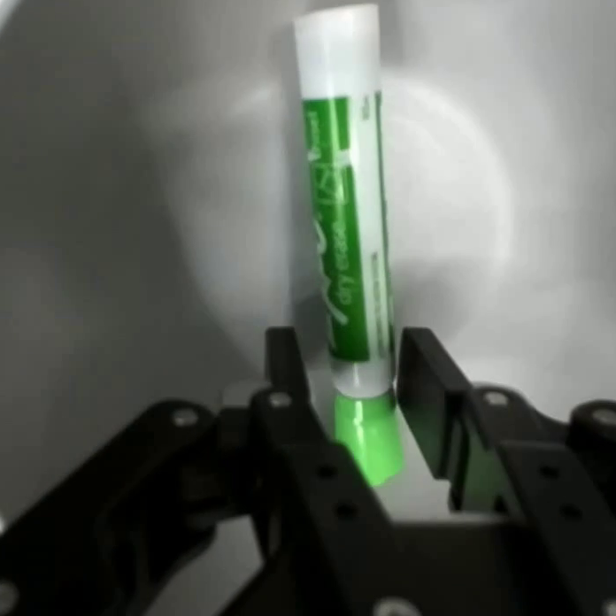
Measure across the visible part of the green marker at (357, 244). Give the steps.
Physical span: about 1.7 cm
Opposite edges: (317, 247), (389, 243)
Apparent span = sqrt((389 - 317)^2 + (247 - 243)^2) = 72 px
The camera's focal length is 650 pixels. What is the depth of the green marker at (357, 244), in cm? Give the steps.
Depth = focal length * physical span / apparent span = 650 * 1.7 / 72 = 15.3 cm
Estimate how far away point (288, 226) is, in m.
0.172
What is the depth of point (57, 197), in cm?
12.7
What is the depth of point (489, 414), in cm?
12.2
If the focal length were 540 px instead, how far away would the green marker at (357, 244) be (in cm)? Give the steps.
Depth = focal length * physical span / apparent span = 540 * 1.7 / 72 = 12.8 cm
